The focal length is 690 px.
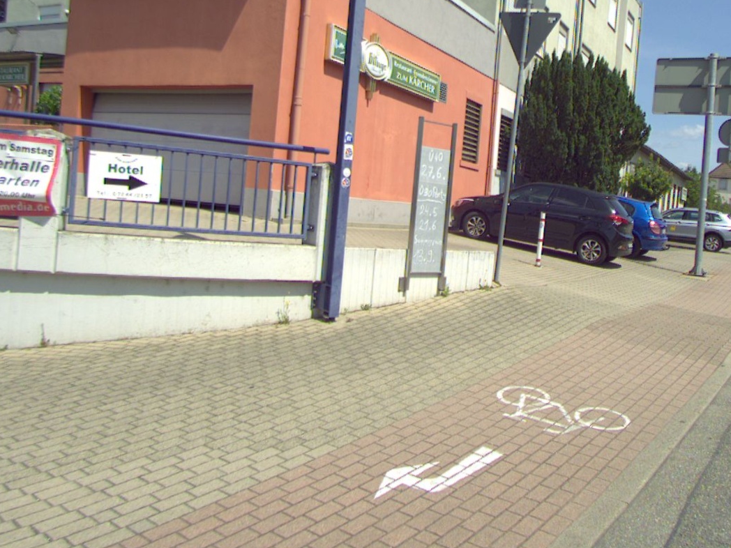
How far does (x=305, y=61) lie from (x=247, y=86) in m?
1.09

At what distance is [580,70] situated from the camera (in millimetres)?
18633

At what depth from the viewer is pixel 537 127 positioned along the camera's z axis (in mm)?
18670

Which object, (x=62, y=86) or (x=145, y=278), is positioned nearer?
(x=145, y=278)

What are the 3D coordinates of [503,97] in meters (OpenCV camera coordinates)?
(3.90, -4.79, 19.00)

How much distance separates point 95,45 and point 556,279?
962 centimetres

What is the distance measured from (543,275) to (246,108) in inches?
223

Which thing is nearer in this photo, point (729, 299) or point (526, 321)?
point (526, 321)

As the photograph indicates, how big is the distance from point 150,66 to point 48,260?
292 inches

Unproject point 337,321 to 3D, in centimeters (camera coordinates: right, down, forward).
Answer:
(-26, 45, 699)

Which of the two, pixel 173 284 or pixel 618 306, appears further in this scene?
pixel 618 306

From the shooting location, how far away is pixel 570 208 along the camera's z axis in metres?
14.0

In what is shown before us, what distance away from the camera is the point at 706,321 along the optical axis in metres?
8.87

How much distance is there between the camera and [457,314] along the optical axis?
748cm

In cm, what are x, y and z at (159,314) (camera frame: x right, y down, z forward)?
(-188, 35, 654)

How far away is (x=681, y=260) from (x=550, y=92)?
557 centimetres

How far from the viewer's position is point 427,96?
15.1m

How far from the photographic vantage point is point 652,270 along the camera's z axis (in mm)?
14211

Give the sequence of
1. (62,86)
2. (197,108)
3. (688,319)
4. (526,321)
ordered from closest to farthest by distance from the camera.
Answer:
(526,321) < (688,319) < (197,108) < (62,86)

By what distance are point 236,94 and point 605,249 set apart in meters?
7.65

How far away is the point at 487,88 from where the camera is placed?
1800 centimetres

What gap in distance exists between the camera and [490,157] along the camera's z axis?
727 inches

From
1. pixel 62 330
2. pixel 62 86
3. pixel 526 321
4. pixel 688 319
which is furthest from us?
pixel 62 86
